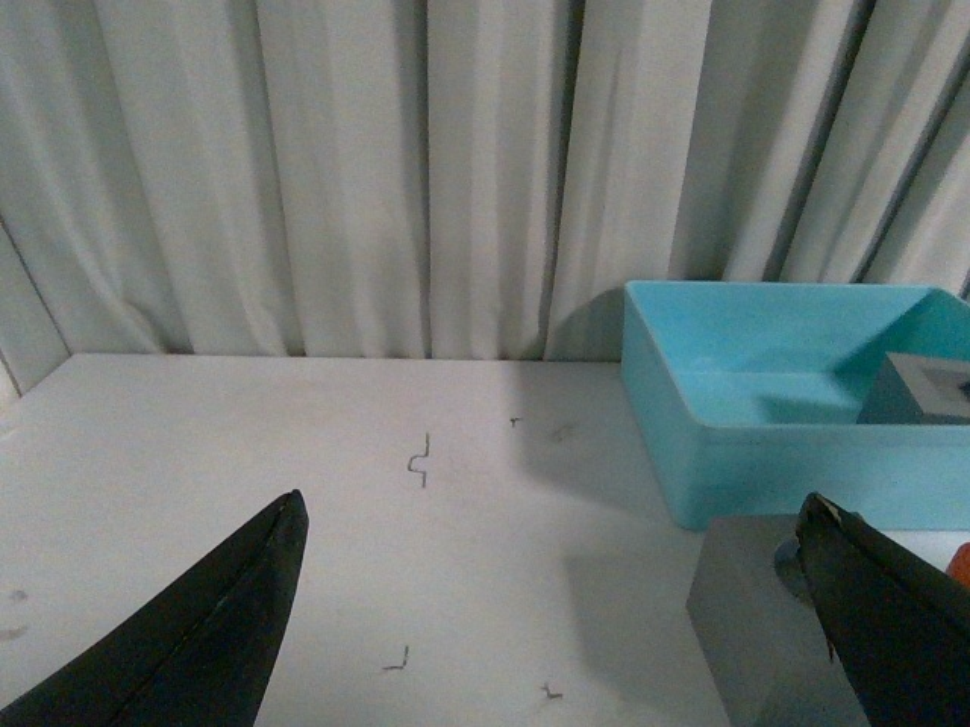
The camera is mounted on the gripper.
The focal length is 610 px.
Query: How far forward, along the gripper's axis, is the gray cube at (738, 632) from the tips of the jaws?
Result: Roughly 0.127 metres.
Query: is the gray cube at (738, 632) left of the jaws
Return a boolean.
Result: false
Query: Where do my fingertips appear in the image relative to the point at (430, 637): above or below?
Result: Above.
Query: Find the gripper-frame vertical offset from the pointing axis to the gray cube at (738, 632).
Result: 0.206 metres down.
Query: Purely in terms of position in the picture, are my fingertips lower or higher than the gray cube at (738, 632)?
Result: Higher.
